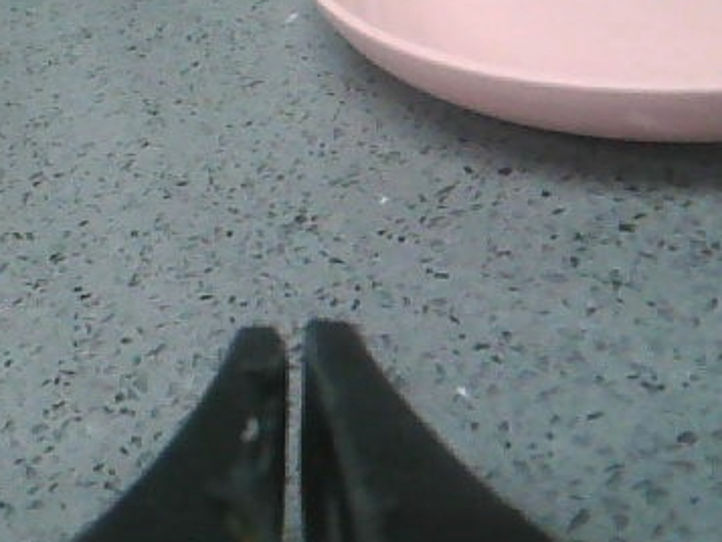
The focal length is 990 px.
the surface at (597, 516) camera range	15.8 cm
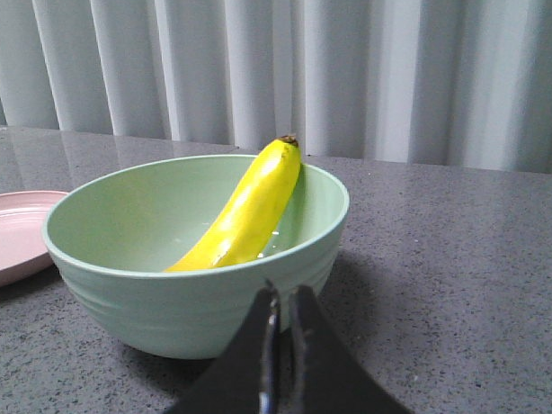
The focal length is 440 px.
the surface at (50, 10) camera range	82.1 cm
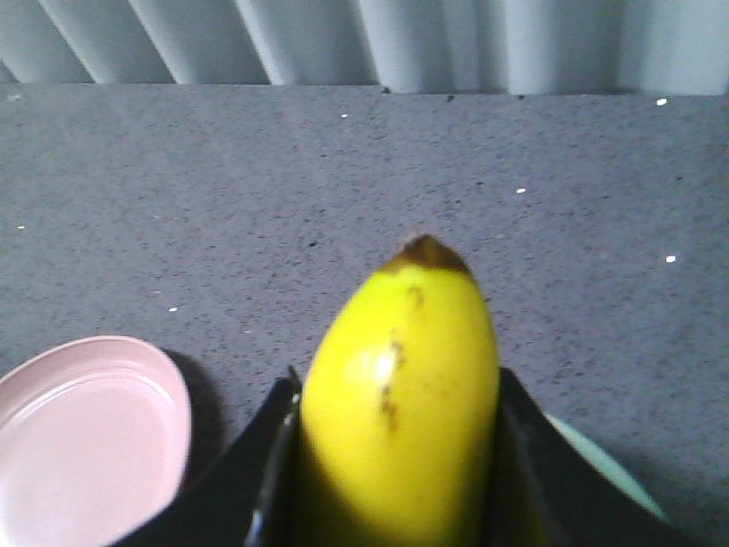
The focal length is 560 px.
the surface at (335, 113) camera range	55.1 cm
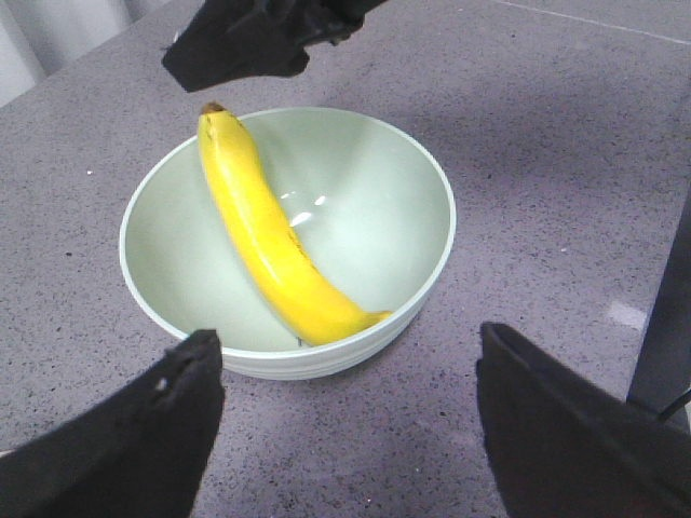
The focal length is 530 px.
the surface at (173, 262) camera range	34.2 cm
